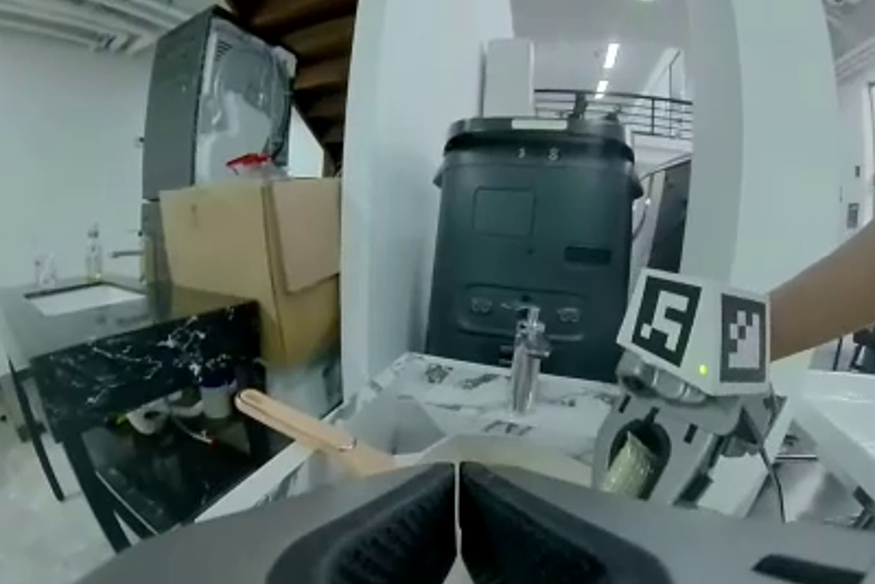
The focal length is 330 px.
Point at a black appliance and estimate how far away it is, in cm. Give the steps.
Location: (543, 254)
Edges: (438, 225), (631, 245)
Apparent size = sqrt((631 - 438)^2 + (245 - 225)^2) = 194 px
Actual size ≈ 55.5 cm
Distance = focal length * actual size / apparent size = 330 * 55.5 / 194 = 94.4 cm
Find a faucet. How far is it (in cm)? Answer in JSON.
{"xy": [530, 353], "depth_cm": 49.8}
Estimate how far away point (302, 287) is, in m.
0.80
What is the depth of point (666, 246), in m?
1.01
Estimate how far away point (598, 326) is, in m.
0.88
